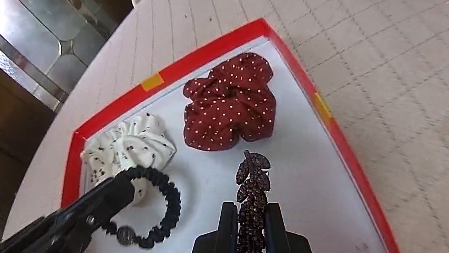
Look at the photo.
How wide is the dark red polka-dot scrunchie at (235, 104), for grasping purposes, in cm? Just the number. 7.0
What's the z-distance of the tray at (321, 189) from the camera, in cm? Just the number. 17.9
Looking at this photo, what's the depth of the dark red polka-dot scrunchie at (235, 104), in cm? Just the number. 20.0
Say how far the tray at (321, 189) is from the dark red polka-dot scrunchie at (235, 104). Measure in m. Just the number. 0.084
